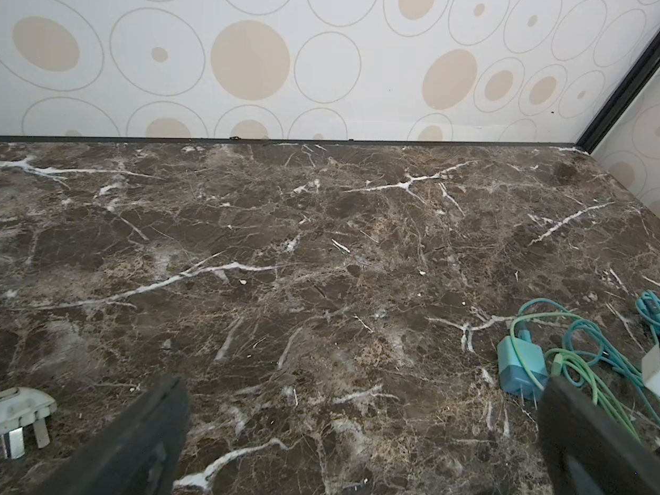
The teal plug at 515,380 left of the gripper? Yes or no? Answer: no
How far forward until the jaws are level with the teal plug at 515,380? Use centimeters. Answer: 16.5 cm
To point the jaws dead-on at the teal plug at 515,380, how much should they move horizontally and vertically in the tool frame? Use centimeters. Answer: right: 14.7 cm, then down: 21.2 cm
